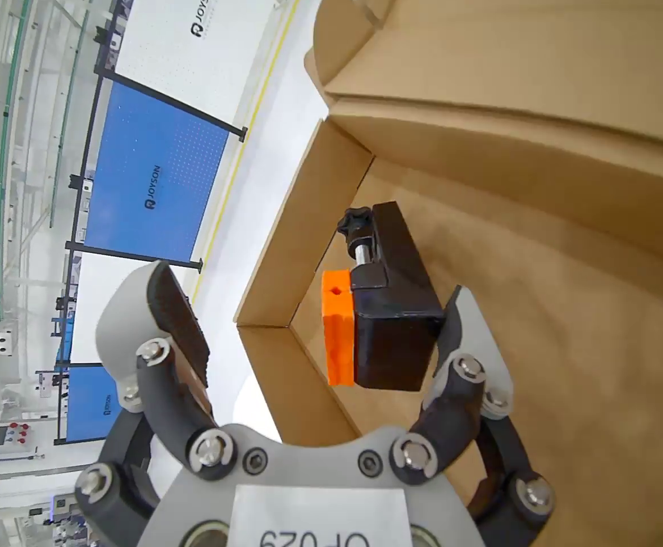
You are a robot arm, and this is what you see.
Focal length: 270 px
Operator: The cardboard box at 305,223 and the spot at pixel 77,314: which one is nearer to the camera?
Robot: the cardboard box at 305,223
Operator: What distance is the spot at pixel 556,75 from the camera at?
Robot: 10.0 centimetres
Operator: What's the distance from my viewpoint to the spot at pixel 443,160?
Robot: 17.1 centimetres
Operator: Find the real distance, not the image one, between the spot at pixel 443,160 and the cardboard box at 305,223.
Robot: 12.0 centimetres
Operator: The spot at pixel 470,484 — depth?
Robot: 15.2 centimetres
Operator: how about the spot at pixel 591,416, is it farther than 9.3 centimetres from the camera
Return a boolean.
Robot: true
